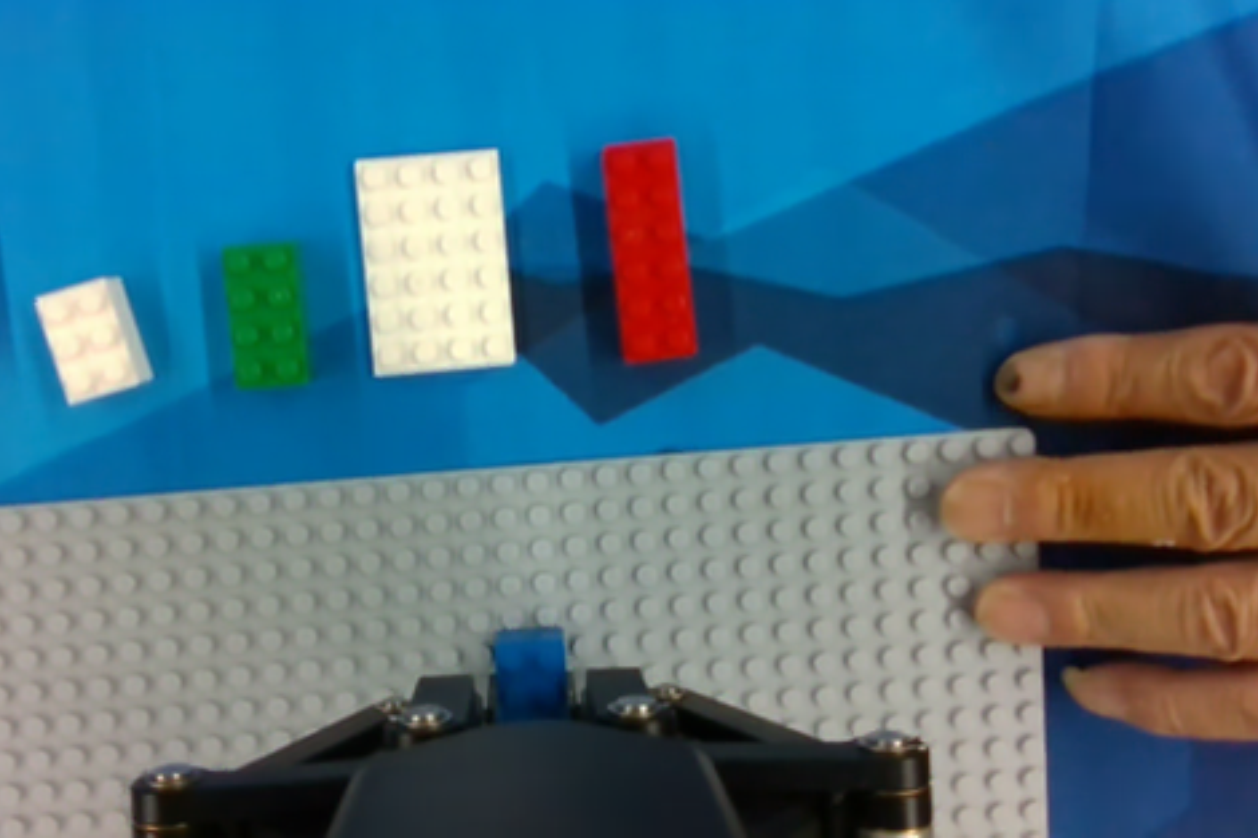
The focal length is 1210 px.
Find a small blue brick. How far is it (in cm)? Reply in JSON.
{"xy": [531, 662], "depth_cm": 27.2}
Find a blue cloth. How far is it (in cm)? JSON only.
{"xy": [212, 36], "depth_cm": 27.0}
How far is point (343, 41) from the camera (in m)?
0.27
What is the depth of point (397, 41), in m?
0.27
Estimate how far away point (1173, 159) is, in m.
0.28
